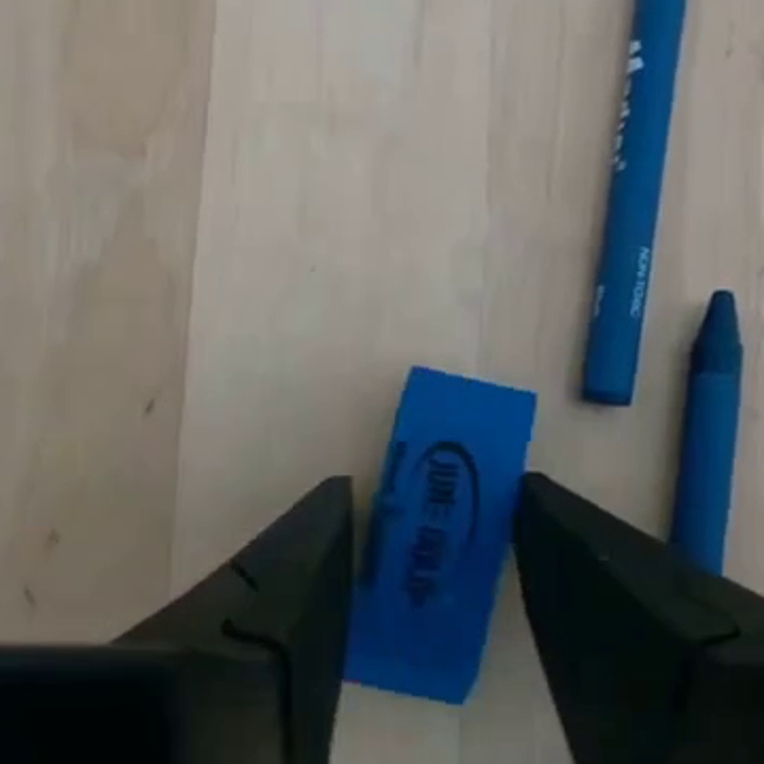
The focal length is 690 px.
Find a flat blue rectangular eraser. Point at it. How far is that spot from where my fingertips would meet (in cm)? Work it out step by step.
Where the fingertips would meet: at (430, 502), depth ≈ 10.9 cm
Flat blue rectangular eraser: at (440, 527), depth ≈ 8.9 cm
Ahead = object depth - fingertip depth = 8.9 - 10.9 = -2.0 cm
Right of the fingertips ≈ -0.1 cm
Down from the fingertips ≈ 0.0 cm
Distance = sqrt(ahead^2 + right^2 + down^2) = sqrt((-2.0)^2 + (-0.1)^2 + 0.0^2) = 2.0 cm
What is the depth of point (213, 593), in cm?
6.7
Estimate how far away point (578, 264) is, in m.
0.100
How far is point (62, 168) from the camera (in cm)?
9.7
